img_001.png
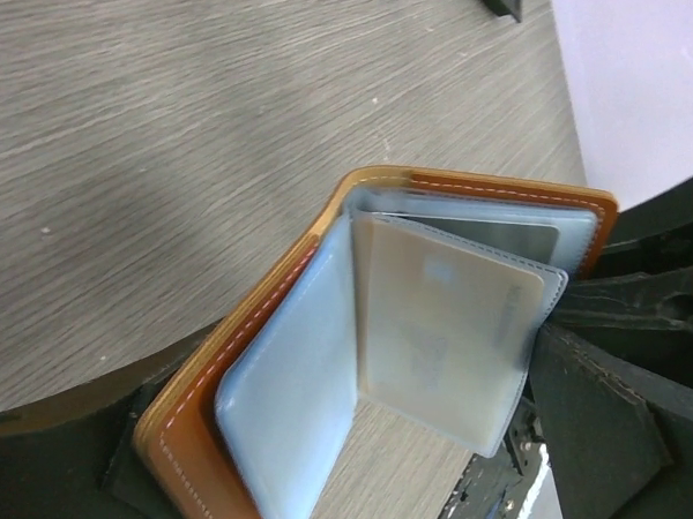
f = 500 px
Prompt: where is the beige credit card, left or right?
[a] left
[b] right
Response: b

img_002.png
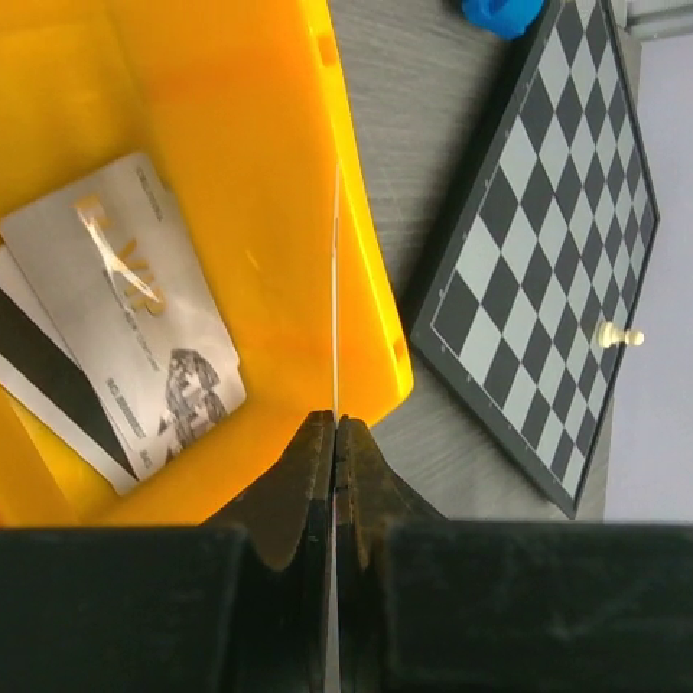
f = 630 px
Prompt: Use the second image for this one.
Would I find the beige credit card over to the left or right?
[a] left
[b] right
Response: a

